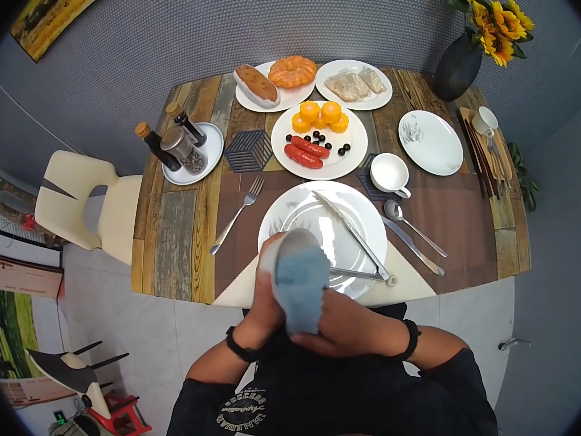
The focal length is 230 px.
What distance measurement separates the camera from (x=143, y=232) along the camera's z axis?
506mm

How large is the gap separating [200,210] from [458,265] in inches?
24.70

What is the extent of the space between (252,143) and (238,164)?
66mm

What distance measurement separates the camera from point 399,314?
577 mm

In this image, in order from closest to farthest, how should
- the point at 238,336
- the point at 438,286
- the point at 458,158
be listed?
the point at 238,336, the point at 438,286, the point at 458,158

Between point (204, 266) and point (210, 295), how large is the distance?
0.067 meters

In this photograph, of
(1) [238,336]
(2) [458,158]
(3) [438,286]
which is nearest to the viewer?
(1) [238,336]

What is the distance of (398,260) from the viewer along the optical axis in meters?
0.429

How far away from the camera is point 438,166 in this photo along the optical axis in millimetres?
468

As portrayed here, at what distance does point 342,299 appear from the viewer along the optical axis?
0.289 metres

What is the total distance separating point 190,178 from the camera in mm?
512

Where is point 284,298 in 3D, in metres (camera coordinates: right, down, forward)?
(-0.008, 0.097, 0.259)

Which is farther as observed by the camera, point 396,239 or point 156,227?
point 156,227

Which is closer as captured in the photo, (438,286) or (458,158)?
(438,286)

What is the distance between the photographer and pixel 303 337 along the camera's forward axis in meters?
0.264

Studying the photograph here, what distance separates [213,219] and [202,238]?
5.0cm

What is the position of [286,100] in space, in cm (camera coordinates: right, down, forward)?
(-1.3, -31.6, 54.6)

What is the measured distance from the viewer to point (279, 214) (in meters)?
0.465

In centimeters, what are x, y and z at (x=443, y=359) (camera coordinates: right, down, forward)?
(24.4, 23.1, 24.6)

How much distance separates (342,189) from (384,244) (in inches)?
5.72

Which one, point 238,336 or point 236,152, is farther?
point 236,152

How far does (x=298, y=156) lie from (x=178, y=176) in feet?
1.024

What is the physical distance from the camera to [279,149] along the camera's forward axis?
0.500 m
